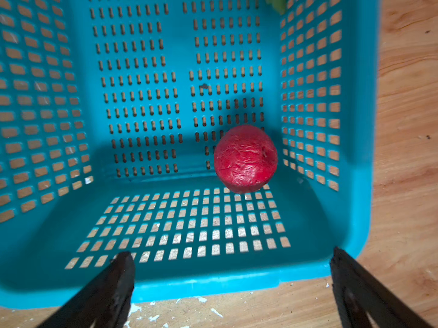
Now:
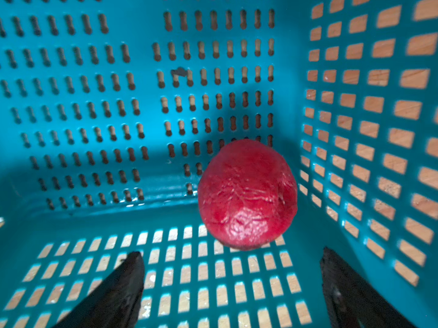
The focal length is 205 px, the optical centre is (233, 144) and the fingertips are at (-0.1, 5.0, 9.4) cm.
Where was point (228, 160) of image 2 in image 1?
[232, 132]
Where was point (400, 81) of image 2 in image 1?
[330, 75]
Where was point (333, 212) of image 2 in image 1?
[301, 168]
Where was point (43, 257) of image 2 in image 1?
[114, 203]
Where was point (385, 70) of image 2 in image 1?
[324, 71]
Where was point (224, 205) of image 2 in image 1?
[229, 156]
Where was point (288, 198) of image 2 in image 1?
[269, 157]
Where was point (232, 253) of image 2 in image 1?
[237, 211]
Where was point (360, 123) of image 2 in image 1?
[317, 105]
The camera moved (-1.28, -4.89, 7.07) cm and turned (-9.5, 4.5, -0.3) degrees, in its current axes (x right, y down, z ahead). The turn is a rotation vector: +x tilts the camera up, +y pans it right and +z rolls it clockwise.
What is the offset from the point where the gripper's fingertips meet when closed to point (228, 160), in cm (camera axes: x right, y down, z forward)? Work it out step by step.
Same point in image 1: (232, 132)
Lens distortion: small
Corrected for the turn = (232, 132) rotated by (9.5, -4.5, 0.3) degrees = (216, 97)
Shift in y = 97 − 160 = -63 px
Pixels from centre = 97 − 144 = -47 px
Depth = (focal length × move down − pixels from centre × move ahead) / shift = (205 × (-4.89) − (-47) × 7.07) / (-63) = (-1002.45 − (-332.29)) / (-63) = -670.16 / (-63) = 10.6 cm
Right of the camera = (x − centre x) × depth / focal length = (228 − 233) × 10.6 / 205 = -0.3 cm
Down from the camera = (y − centre y) × depth / focal length = (160 − 144) × 10.6 / 205 = 0.8 cm
Offset = (right, down, depth) − fingertips = (-0.3, 0.8, 10.6) − (-0.1, 5.0, 9.4) = (-0.2, -4.2, 1.2) cm
Between the fingers? no
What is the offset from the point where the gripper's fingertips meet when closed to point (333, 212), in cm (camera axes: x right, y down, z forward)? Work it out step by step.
Same point in image 1: (301, 168)
Lens distortion: small
Corrected for the turn = (301, 168) rotated by (9.5, -4.5, 0.3) degrees = (283, 134)
Shift in y = 134 − 212 = -78 px
Pixels from centre = 134 − 144 = -10 px
Depth = (focal length × move down − pixels from centre × move ahead) / shift = (205 × (-4.89) − (-10) × 7.07) / (-78) = (-1002.45 − (-70.7)) / (-78) = -931.75 / (-78) = 11.9 cm
Right of the camera = (x − centre x) × depth / focal length = (333 − 233) × 11.9 / 205 = 5.8 cm
Down from the camera = (y − centre y) × depth / focal length = (212 − 144) × 11.9 / 205 = 3.9 cm
Offset = (right, down, depth) − fingertips = (5.8, 3.9, 11.9) − (-0.1, 5.0, 9.4) = (5.9, -1.1, 2.5) cm
Between the fingers? no
